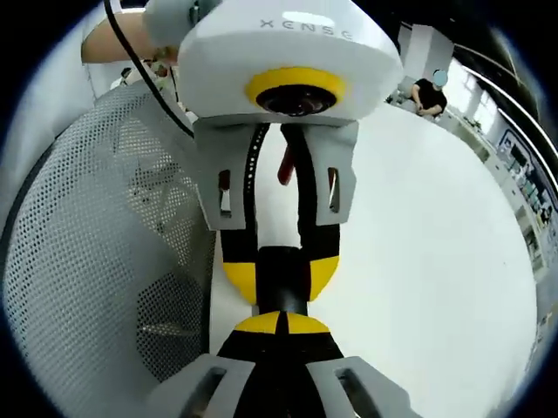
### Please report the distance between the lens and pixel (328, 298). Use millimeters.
152 mm

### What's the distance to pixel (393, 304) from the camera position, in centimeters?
15 cm

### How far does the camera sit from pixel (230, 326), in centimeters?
13 cm

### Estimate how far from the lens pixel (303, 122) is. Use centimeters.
8 cm

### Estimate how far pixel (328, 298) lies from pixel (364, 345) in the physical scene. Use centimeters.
6 cm

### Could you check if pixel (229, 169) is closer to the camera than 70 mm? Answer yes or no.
no

